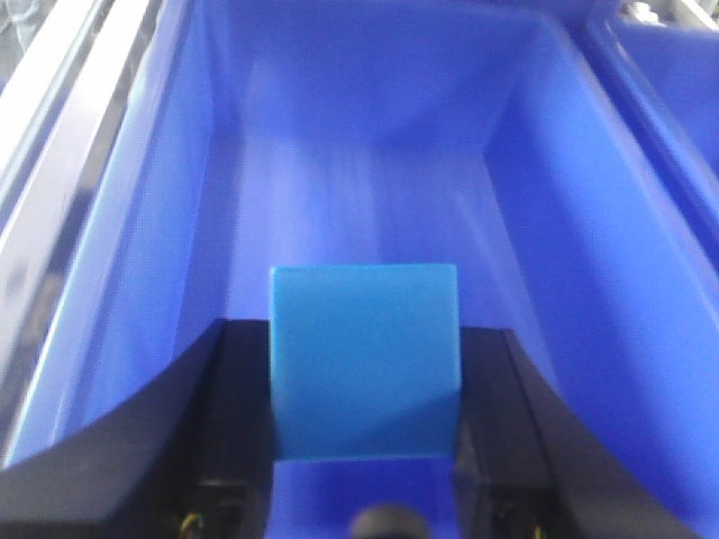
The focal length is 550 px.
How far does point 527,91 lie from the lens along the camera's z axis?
1.747ft

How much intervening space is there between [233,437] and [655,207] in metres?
0.348

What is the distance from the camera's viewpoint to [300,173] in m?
0.572

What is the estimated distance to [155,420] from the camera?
76 millimetres

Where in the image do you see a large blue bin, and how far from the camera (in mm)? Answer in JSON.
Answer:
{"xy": [360, 168], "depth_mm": 589}

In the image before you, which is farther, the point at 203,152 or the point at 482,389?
the point at 203,152

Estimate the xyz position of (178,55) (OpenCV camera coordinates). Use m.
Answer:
(-0.122, -0.138, 0.406)

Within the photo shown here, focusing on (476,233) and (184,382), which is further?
(476,233)

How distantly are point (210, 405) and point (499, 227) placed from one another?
19.91 inches

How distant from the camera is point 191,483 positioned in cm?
7.6

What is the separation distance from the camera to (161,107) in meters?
0.356

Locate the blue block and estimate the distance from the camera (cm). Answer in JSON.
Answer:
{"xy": [365, 359], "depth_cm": 9.6}

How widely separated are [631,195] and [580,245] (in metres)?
0.068

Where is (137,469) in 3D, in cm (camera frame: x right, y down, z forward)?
(-2.4, 2.6, 6.4)

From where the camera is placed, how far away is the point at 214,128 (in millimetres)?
587

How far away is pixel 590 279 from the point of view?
41.5cm

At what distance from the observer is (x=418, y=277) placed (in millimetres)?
97

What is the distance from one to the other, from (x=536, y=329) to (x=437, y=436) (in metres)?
0.412

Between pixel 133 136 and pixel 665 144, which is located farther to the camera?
pixel 665 144

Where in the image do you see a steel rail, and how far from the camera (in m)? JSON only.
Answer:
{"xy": [56, 168], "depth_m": 0.512}
